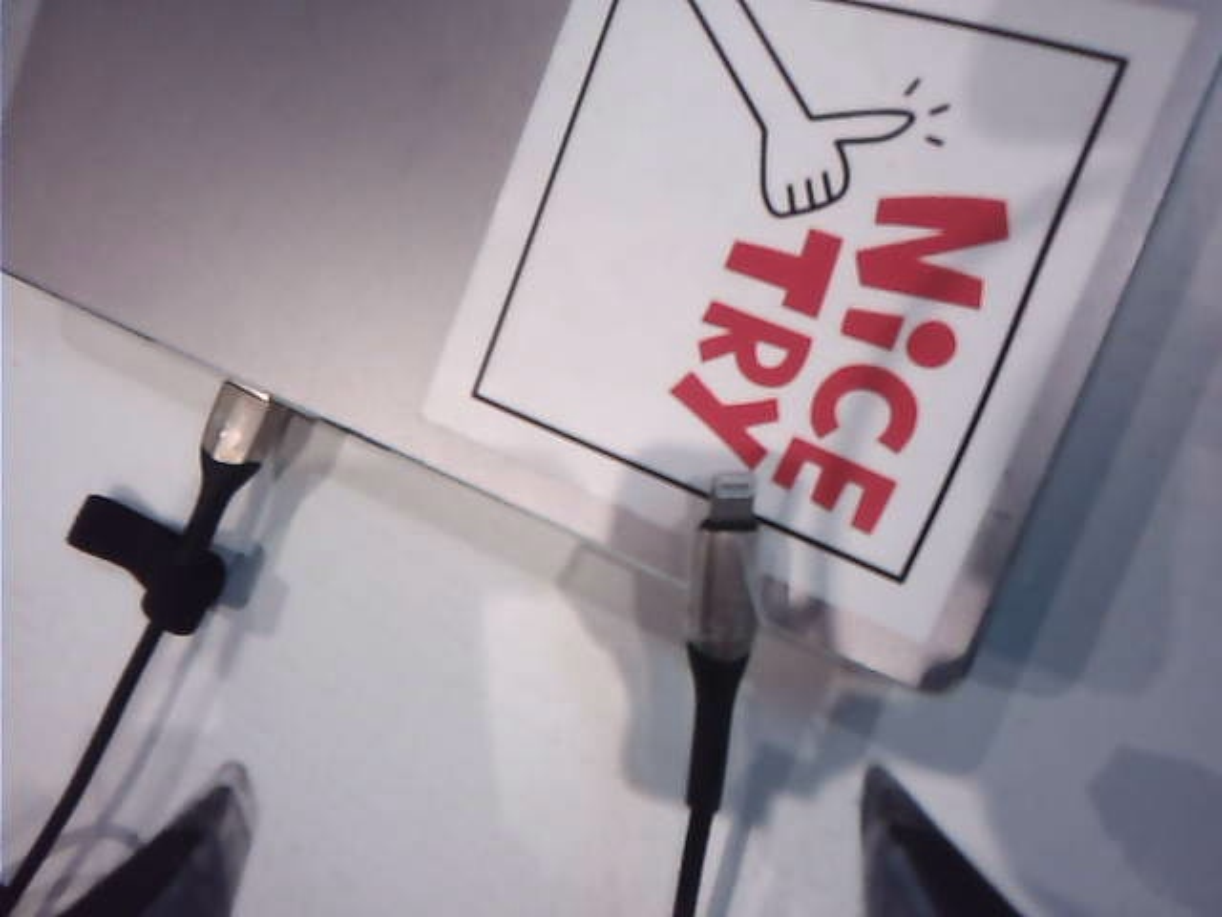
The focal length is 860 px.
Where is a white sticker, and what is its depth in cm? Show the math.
Location: (823, 266)
Edges: (539, 102), (1064, 330)
Apparent span = √((1064 − 539)² + (330 − 102)²) = 572 px
Real span ≈ 9.0 cm
Distance from the camera = focal length × real span ÷ apparent span = 860 × 9.0 ÷ 572 = 13.5 cm
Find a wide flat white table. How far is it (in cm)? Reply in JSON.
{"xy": [459, 765], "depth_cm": 16.6}
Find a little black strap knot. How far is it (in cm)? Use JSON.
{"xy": [161, 554], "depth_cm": 19.2}
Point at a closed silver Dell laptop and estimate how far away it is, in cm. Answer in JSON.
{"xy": [268, 190], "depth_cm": 16.7}
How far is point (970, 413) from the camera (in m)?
0.120
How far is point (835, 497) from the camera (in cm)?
12.6
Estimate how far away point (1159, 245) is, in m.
0.129
